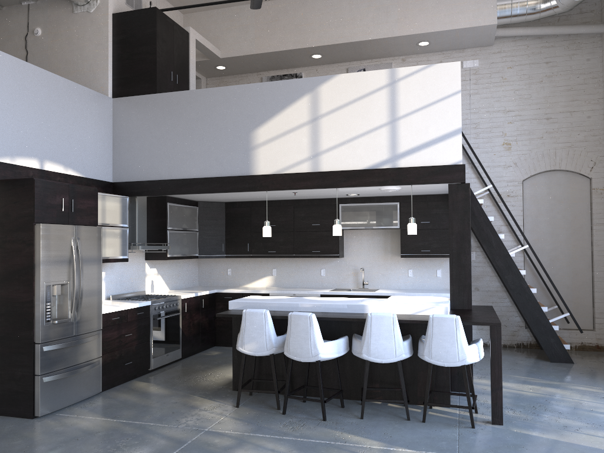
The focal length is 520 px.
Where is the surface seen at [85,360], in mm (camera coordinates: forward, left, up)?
(5283, 2183, -1268)

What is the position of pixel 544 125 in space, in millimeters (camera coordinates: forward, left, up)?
(7809, -3615, 1631)

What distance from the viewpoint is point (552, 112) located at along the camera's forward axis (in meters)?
7.77

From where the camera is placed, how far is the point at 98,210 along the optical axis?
6010mm

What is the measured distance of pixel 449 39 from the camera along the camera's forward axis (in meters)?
7.79

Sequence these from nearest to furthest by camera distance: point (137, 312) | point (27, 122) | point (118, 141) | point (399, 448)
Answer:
point (399, 448), point (27, 122), point (137, 312), point (118, 141)

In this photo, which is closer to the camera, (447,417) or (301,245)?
(447,417)

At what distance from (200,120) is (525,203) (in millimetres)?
4952

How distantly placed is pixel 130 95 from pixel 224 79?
2.86 metres

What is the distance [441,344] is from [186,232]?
463cm

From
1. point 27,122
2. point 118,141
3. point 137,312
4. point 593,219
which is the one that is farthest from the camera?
point 593,219

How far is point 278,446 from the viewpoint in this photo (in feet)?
13.2

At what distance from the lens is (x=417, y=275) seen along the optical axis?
791 centimetres

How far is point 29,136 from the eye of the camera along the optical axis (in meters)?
5.50

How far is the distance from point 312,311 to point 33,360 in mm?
2644

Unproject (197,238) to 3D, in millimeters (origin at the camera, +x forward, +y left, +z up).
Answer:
(8242, 1650, -63)

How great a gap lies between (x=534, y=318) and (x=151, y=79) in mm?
5887

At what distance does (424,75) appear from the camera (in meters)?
5.66

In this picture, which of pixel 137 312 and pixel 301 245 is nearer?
pixel 137 312

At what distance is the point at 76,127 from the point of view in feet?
20.2

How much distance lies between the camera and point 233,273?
879cm

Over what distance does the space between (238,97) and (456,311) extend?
351cm

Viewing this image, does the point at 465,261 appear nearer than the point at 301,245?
Yes
